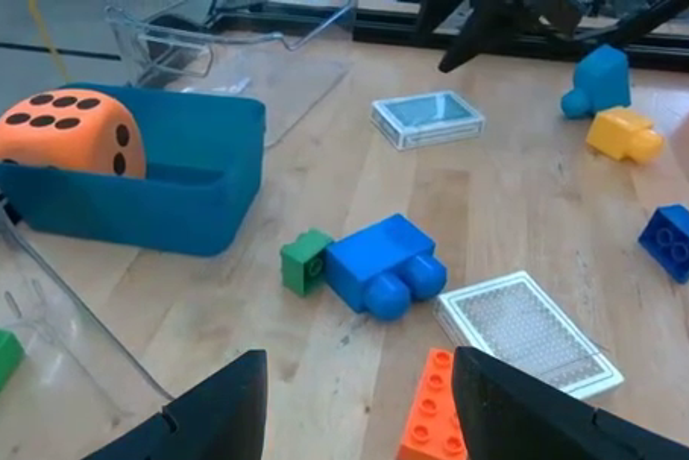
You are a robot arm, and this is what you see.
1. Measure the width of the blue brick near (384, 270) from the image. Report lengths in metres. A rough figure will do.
0.07
